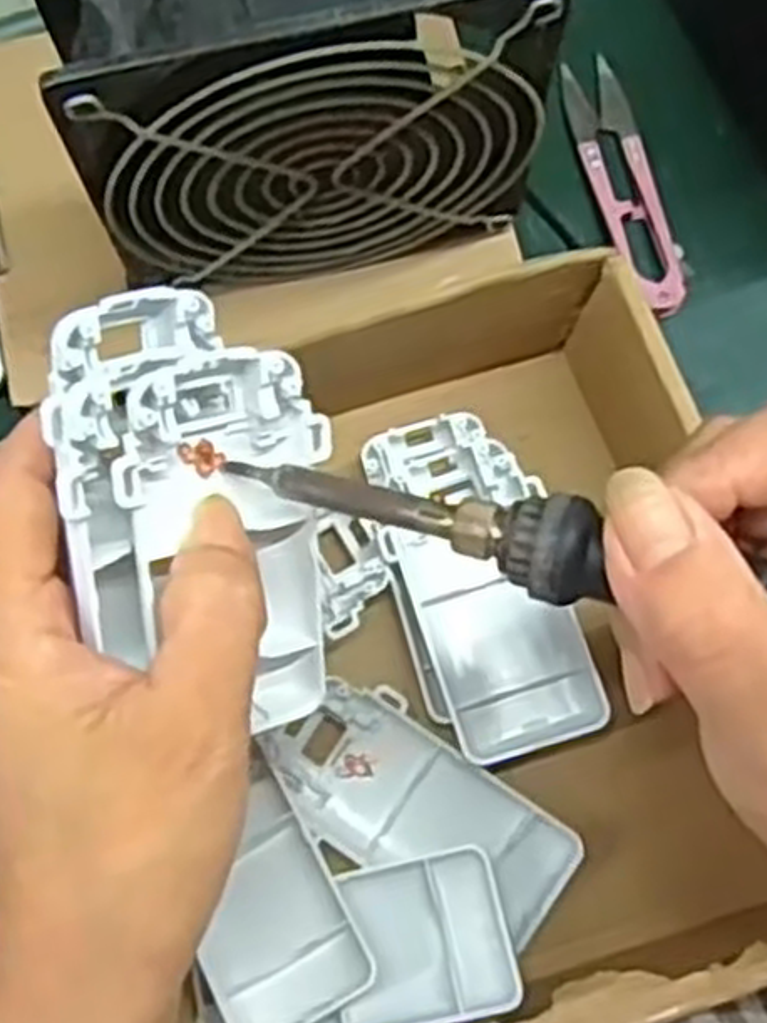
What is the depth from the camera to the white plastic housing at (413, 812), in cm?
36.7
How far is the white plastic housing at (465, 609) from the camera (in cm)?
38.0
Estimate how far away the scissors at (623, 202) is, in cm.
42.9
